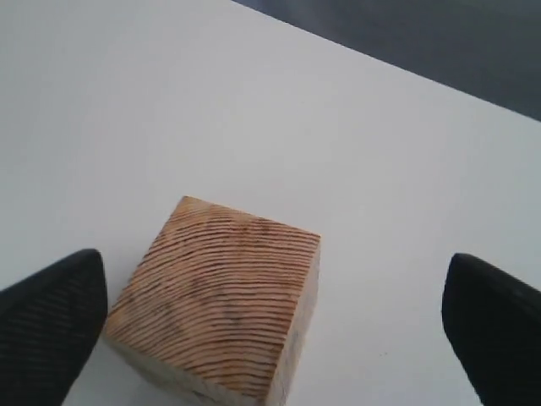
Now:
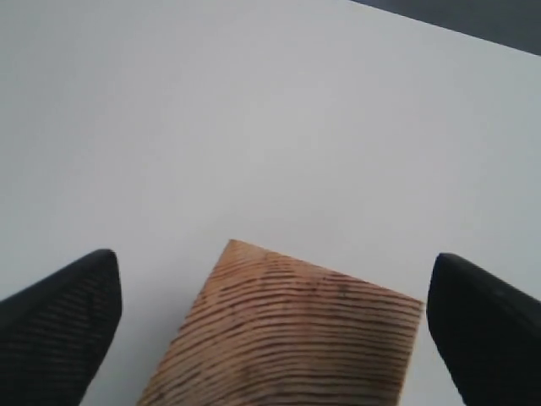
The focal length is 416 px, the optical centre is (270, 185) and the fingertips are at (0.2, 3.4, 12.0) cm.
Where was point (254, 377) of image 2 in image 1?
[201, 285]
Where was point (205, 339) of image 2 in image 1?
[165, 262]
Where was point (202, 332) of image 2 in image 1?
[162, 258]
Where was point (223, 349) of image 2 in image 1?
[178, 268]
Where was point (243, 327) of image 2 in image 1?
[193, 254]
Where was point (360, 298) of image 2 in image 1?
[277, 234]
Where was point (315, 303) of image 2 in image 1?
[246, 237]
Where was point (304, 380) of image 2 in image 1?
[237, 285]
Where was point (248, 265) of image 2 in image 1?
[197, 213]
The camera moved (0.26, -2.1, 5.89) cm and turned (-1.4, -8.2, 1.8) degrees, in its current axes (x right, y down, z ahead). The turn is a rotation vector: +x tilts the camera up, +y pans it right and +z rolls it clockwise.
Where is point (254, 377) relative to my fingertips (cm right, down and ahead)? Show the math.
Same point in image 1: (201, 285)
Lens distortion: small
Corrected for the turn = (201, 285) rotated by (1.4, 8.2, -1.8) degrees = (264, 274)
Disparity in y = 274 - 377 = -103 px
Pixels from centre = 274 - 185 = 89 px
Depth = (focal length · move down - pixels from centre · move ahead) / disparity = (416 · (-2.1) - 89 · 5.89) / (-103) = (-873.6 - 524.21) / (-103) = -1397.81 / (-103) = 13.6 cm
Right of the camera = (x - centre x) · depth / focal length = (254 - 270) · 13.6 / 416 = -0.5 cm
Down from the camera = (y - centre y) · depth / focal length = (377 - 185) · 13.6 / 416 = 6.3 cm
From the fingertips = (right, down, depth) - fingertips = (-0.5, 6.3, 13.6) - (0.2, 3.4, 12.0) = (-0.7, 2.9, 1.6) cm
Between the fingers? no
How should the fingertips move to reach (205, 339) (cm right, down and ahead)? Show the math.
Same point in image 1: (165, 262)
Lens distortion: small
Corrected for the turn = (165, 262) rotated by (1.4, 8.2, -1.8) degrees = (229, 252)
Disparity in y = 252 - 339 = -87 px
Pixels from centre = 252 - 185 = 67 px
Depth = (focal length · move down - pixels from centre · move ahead) / disparity = (416 · (-2.1) - 67 · 5.89) / (-87) = (-873.6 - 394.63) / (-87) = -1268.23 / (-87) = 14.6 cm
Right of the camera = (x - centre x) · depth / focal length = (205 - 270) · 14.6 / 416 = -2.3 cm
Down from the camera = (y - centre y) · depth / focal length = (339 - 185) · 14.6 / 416 = 5.4 cm
From the fingertips = (right, down, depth) - fingertips = (-2.3, 5.4, 14.6) - (0.2, 3.4, 12.0) = (-2.5, 2.0, 2.6) cm
Between the fingers? no
